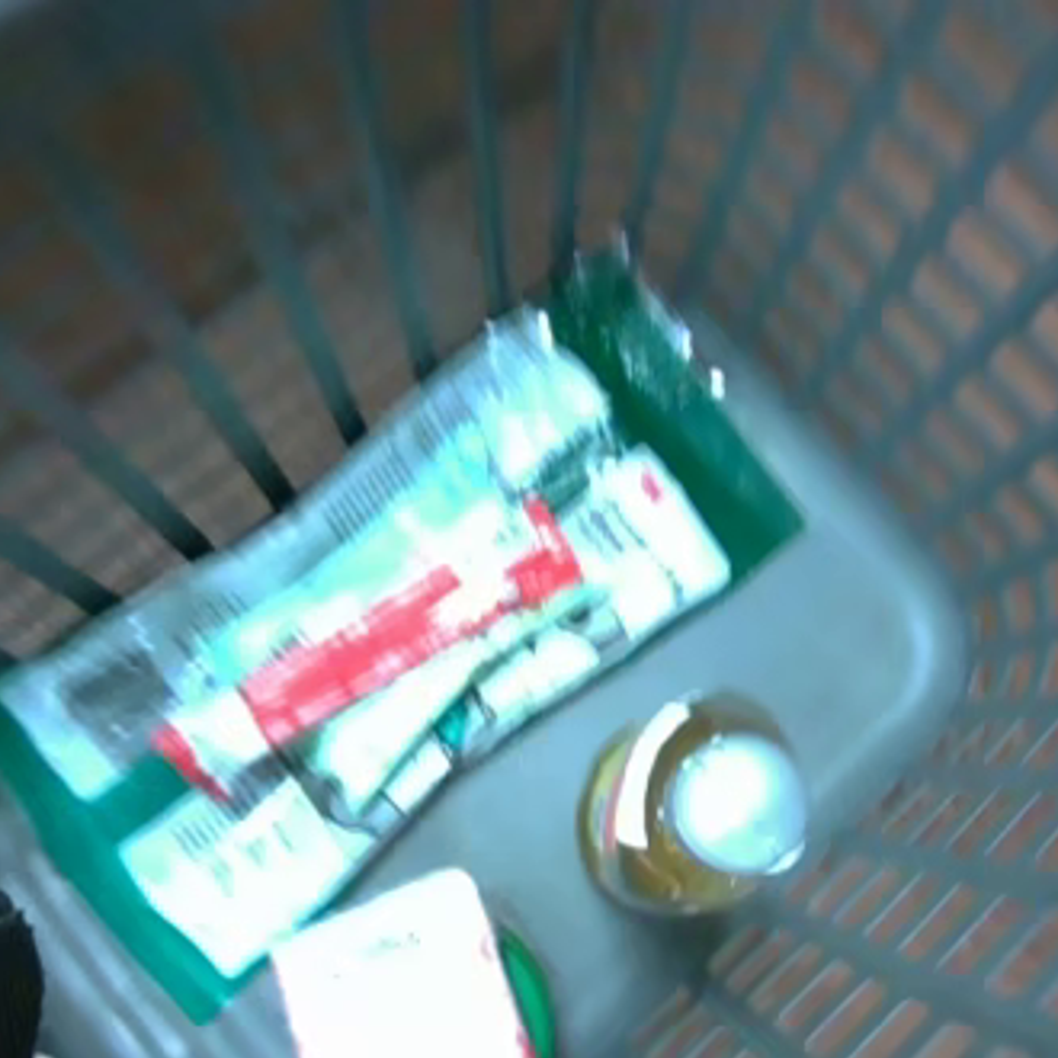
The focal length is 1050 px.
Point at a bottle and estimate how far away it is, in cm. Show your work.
Location: (690, 799)
Edge pixels: (640, 724), (740, 899)
Size in pixels = √((740 − 640)² + (899 − 724)²) = 202 px
Real size ≈ 4.8 cm
Depth = focal length × real size / size in pixels = 1050 × 4.8 / 202 = 25.0 cm
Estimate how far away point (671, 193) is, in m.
0.365
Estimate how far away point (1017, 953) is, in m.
0.238
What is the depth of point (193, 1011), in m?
0.348
